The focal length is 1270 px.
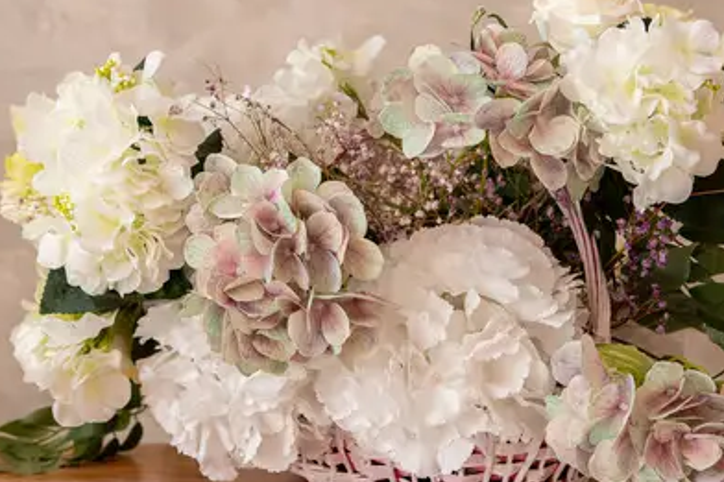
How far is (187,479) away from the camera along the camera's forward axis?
128 centimetres

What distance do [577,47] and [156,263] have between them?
0.39 metres

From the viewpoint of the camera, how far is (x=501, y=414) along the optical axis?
1.01 m

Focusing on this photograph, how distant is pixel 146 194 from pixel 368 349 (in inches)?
8.7

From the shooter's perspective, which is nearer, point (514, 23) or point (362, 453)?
point (362, 453)

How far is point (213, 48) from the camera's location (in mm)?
1691

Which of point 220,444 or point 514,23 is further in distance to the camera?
point 514,23

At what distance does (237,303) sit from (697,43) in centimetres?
40

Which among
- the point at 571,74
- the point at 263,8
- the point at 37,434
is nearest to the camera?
the point at 571,74

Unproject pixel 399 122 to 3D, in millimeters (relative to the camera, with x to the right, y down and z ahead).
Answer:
(30, -93, 1002)

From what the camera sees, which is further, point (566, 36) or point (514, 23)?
point (514, 23)

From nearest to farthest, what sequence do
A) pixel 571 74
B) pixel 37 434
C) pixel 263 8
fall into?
pixel 571 74 → pixel 37 434 → pixel 263 8

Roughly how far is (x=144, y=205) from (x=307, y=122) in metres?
0.20

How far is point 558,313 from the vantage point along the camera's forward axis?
3.36 ft

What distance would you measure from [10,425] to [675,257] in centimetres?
70

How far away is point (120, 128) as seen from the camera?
105cm

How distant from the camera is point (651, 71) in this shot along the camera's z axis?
0.95m

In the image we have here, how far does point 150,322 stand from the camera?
114 centimetres

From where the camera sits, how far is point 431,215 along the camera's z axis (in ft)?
3.63

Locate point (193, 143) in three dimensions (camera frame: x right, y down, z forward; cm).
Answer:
(-14, -8, 108)

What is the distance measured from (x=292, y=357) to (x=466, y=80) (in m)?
0.26

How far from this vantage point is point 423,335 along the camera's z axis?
1.01 metres

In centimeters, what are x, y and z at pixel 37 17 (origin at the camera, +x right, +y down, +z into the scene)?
(-42, -29, 168)
